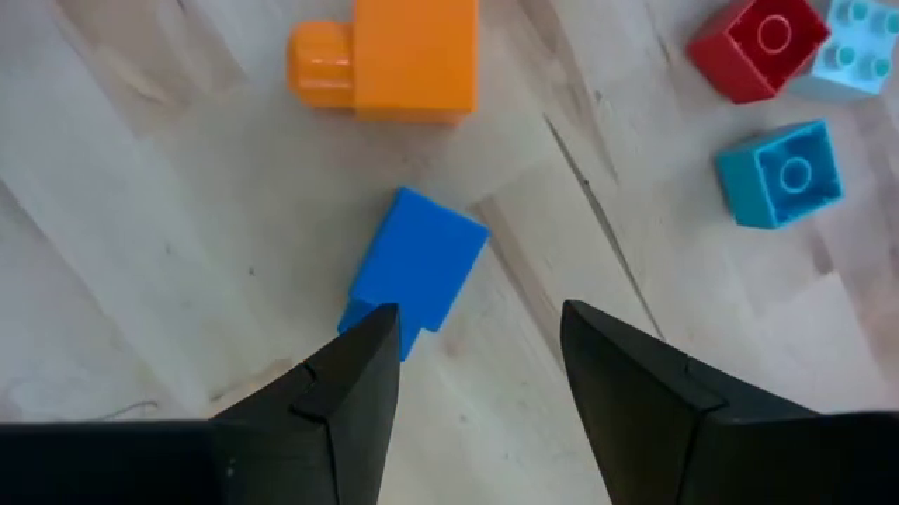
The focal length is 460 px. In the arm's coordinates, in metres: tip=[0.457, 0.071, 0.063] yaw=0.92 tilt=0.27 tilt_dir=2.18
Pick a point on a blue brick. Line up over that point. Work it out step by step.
Blue brick: pixel (416, 267)
Spot straight below the gripper: (470, 294)
Error right in the picture ≈ -0.017 m
Error up in the picture ≈ 0.009 m
Picture right, in the arm's axes = (cos(yaw), sin(yaw)) = (cos(0.92), sin(0.92)) = (0.606, 0.796)
Picture up, in the arm's axes = (-sin(yaw), cos(yaw)) = (-0.796, 0.606)
Move = error right · picture right + error up · picture up = -0.017 · (0.606, 0.796) + 0.009 · (-0.796, 0.606) = (-0.017, -0.008) m
New position = tip + move = (0.457, 0.071) + (-0.017, -0.008) = (0.440, 0.063) m
Length of the move = √((-0.017)² + (-0.008)²) = 0.019 m
Lined up before moving (within 0.02 m)? 0.019 < 0.02, so yes
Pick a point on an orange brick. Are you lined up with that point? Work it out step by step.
Orange brick: pixel (396, 56)
Spot straight below the gripper: (470, 294)
Error right in the picture ≈ -0.023 m
Error up in the picture ≈ 0.073 m
Picture right, in the arm's axes = (cos(yaw), sin(yaw)) = (cos(0.92), sin(0.92)) = (0.606, 0.796)
Picture up, in the arm's axes = (-sin(yaw), cos(yaw)) = (-0.796, 0.606)
Move = error right · picture right + error up · picture up = -0.023 · (0.606, 0.796) + 0.073 · (-0.796, 0.606) = (-0.072, 0.026) m
New position = tip + move = (0.457, 0.071) + (-0.072, 0.026) = (0.385, 0.097) m
Length of the move = √((-0.072)² + 0.026²) = 0.077 m
Lined up (within 0.02 m)? 0.077 ≥ 0.02, so no
